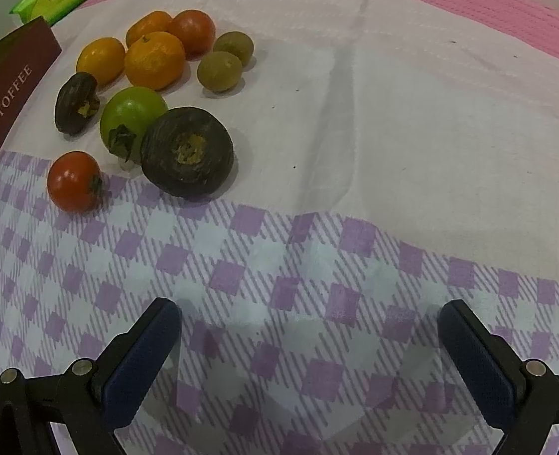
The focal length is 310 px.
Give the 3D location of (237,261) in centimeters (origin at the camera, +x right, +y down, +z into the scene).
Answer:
(-1.7, 1.4, 12.4)

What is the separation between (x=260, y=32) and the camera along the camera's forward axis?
18.9 cm

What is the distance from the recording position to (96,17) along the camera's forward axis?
0.821 ft

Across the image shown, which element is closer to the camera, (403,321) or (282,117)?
(403,321)

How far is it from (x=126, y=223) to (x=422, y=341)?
140 millimetres

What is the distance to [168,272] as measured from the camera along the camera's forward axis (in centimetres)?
12.5

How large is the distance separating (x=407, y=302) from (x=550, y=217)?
0.333 feet

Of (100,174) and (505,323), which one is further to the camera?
(100,174)

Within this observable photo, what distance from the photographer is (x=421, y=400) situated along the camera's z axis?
3.76 inches

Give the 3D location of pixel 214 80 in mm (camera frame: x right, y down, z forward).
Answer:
(-37, -80, 153)

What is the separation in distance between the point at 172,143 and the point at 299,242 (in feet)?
0.219

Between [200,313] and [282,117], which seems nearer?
[200,313]

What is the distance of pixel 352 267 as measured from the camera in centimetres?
11.5

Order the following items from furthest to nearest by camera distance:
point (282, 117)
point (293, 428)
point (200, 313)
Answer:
point (282, 117)
point (200, 313)
point (293, 428)

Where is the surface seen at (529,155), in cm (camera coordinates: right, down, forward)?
(14.9, -4.2, 13.6)

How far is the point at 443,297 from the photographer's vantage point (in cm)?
11.2

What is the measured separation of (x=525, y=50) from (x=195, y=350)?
342mm

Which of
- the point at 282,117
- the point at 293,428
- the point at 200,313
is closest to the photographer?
the point at 293,428

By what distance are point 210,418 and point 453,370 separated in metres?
0.096

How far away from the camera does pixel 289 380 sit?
0.103 metres

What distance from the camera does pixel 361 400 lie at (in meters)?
0.099

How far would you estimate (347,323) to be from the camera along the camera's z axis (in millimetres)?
109

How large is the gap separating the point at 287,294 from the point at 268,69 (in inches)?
5.25
